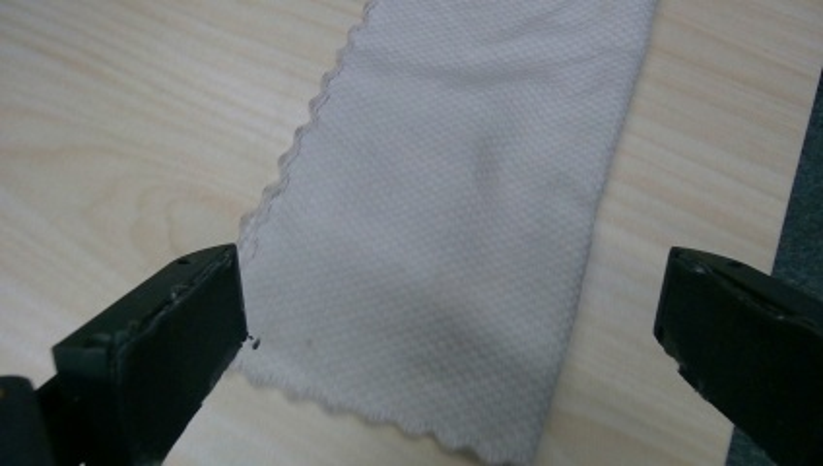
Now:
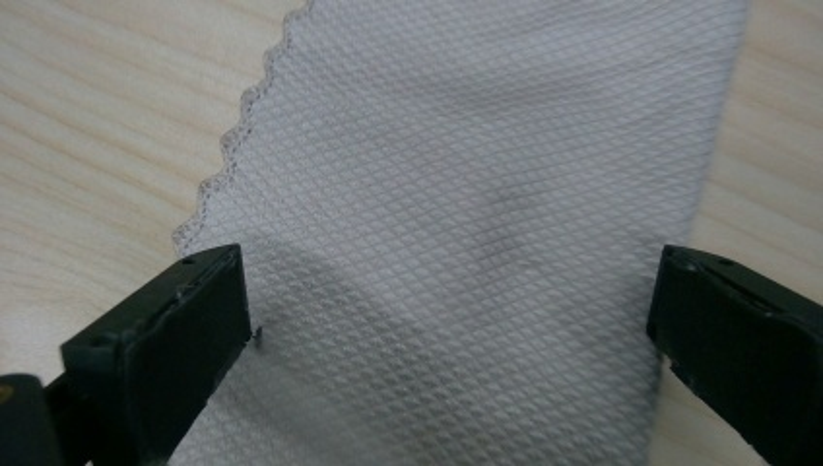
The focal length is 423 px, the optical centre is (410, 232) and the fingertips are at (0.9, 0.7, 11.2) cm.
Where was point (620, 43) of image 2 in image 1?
[569, 46]
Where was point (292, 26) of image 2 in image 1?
[354, 34]
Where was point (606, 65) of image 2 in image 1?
[560, 59]
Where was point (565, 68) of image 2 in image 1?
[532, 61]
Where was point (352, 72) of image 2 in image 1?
[393, 63]
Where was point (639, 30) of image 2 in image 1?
[581, 37]
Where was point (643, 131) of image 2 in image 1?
[582, 99]
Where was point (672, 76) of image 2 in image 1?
[601, 65]
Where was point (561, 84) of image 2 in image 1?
[530, 71]
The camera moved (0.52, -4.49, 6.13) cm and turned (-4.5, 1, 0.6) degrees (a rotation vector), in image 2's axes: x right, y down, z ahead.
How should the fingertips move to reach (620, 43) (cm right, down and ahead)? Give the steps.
In image 1: (569, 46)
Lens distortion: small
Without the rotation = (569, 46) rotated by (4.5, -1, -0.6) degrees = (564, 5)
Shift in x = 564 − 620 = -56 px
Pixels from centre = 564 − 410 = 154 px
Depth = (focal length × move right − pixels from centre × move ahead) ÷ shift = (423 × 0.52 − 154 × 6.13) ÷ (-56) = (219.96 − 944.02) ÷ (-56) = -724.06 ÷ (-56) = 12.9 cm
Right of the camera = (x − centre x) × depth ÷ focal length = (620 − 410) × 12.9 ÷ 423 = 6.4 cm
Down from the camera = (y − centre y) × depth ÷ focal length = (43 − 232) × 12.9 ÷ 423 = -5.8 cm
Offset = (right, down, depth) − fingertips = (6.4, -5.8, 12.9) − (0.9, 0.7, 11.2) = (5.5, -6.5, 1.7) cm
Between the fingers? no
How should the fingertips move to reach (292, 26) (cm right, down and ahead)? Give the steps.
In image 1: (354, 34)
Lens distortion: small
Without the rotation = (354, 34) rotated by (4.5, -1, -0.6) degrees = (342, -8)
Shift in x = 342 − 292 = 50 px
Pixels from centre = 342 − 410 = -68 px
Depth = (focal length × move right − pixels from centre × move ahead) ÷ shift = (423 × 0.52 − (-68) × 6.13) ÷ 50 = (219.96 − (-416.84)) ÷ 50 = 636.8 ÷ 50 = 12.7 cm
Right of the camera = (x − centre x) × depth ÷ focal length = (292 − 410) × 12.7 ÷ 423 = -3.5 cm
Down from the camera = (y − centre y) × depth ÷ focal length = (26 − 232) × 12.7 ÷ 423 = -6.2 cm
Offset = (right, down, depth) − fingertips = (-3.5, -6.2, 12.7) − (0.9, 0.7, 11.2) = (-4.4, -6.9, 1.5) cm
Between the fingers? no
